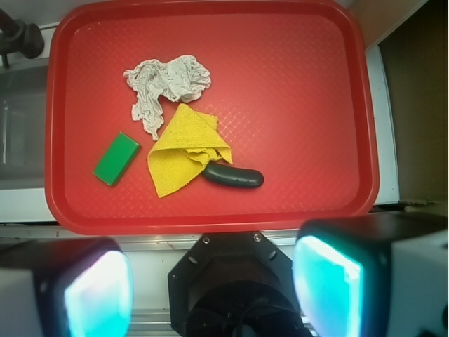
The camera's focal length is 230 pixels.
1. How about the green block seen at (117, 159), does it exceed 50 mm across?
no
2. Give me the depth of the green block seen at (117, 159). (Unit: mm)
271 mm
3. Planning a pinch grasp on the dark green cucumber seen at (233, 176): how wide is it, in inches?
0.9 in
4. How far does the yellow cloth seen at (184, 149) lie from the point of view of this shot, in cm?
26.0 cm
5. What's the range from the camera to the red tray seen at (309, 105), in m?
0.295 m
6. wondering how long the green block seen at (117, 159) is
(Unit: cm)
6.2 cm
